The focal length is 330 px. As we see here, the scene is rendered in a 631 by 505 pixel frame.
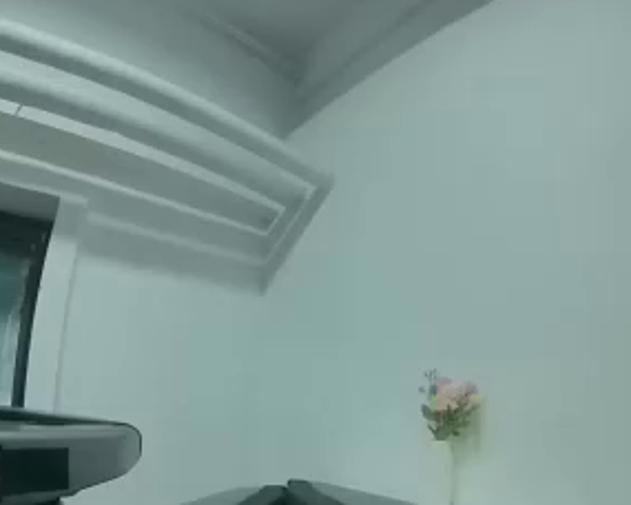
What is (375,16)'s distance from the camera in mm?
1895

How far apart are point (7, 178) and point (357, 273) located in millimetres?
1445

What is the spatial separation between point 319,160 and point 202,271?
0.795 m

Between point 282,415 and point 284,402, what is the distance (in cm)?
6.4

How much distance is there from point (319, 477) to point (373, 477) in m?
0.264

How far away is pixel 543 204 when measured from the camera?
87.4 centimetres

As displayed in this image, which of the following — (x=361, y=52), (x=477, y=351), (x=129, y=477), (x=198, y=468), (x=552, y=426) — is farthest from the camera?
(x=361, y=52)

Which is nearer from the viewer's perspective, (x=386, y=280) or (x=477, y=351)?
(x=477, y=351)

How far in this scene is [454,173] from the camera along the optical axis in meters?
1.118

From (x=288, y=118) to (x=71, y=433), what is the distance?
7.446 feet

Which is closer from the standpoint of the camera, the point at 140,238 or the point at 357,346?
the point at 357,346

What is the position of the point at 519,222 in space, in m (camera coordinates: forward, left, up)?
(0.914, -0.590, 0.103)

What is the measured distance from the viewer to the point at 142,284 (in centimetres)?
133.1

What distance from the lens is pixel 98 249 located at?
1236mm

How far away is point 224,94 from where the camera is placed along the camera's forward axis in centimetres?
185.5

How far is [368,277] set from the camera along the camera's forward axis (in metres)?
1.263

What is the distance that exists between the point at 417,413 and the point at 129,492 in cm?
114.4

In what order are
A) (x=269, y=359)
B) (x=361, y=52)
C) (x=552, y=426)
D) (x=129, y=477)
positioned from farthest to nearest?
1. (x=361, y=52)
2. (x=269, y=359)
3. (x=129, y=477)
4. (x=552, y=426)

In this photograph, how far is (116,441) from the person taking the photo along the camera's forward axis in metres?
0.128

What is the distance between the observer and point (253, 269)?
178.5 centimetres

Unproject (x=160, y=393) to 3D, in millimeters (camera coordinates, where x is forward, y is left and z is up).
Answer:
(1223, 650, -572)

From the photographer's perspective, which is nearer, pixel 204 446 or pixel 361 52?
pixel 204 446

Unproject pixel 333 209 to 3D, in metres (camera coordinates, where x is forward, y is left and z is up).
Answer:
(1.521, -0.080, 0.195)
